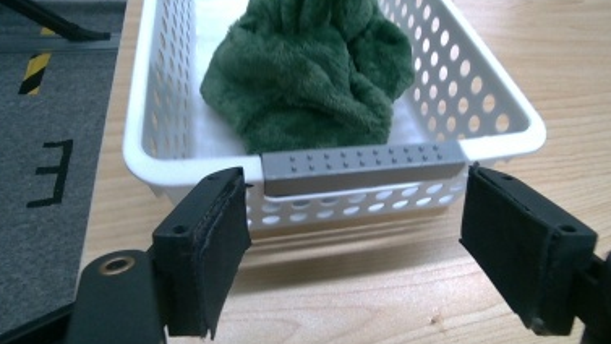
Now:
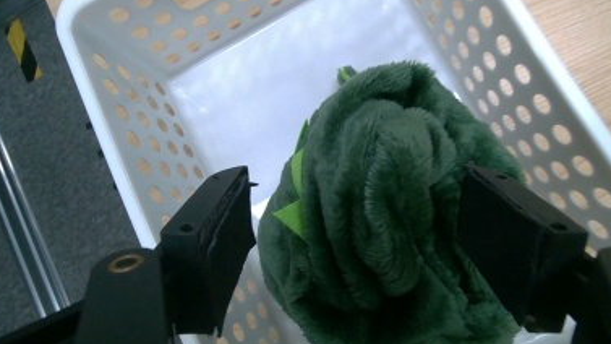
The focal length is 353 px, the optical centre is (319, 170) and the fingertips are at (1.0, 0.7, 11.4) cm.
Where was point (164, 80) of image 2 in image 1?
out of view
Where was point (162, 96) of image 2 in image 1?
[189, 1]
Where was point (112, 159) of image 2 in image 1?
out of view
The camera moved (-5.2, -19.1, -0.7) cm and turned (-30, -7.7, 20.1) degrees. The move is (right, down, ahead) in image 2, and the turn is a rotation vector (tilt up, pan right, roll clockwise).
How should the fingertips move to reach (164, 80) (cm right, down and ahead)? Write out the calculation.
Match in image 1: out of view, so can't triangulate
Depth by eye ≈ 21.7 cm
Right of the camera = (x − centre x) × depth / focal length = (164 − 319) × 21.7 / 353 = -9.5 cm
Down from the camera = (y − centre y) × depth / focal length = (80 − 170) × 21.7 / 353 = -5.5 cm
Offset = (right, down, depth) − fingertips = (-9.5, -5.5, 21.7) − (1.0, 0.7, 11.4) = (-10.5, -6.2, 10.3) cm
Between the fingers? no
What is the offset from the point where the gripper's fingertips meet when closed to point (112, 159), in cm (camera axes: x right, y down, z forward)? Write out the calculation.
Match in image 1: out of view, so can't triangulate
Depth by eye ≈ 14.3 cm
Right of the camera = (x − centre x) × depth / focal length = (112 − 319) × 14.3 / 353 = -8.4 cm
Down from the camera = (y − centre y) × depth / focal length = (159 − 170) × 14.3 / 353 = -0.4 cm
Offset = (right, down, depth) − fingertips = (-8.4, -0.4, 14.3) − (1.0, 0.7, 11.4) = (-9.4, -1.1, 2.9) cm
Between the fingers? no
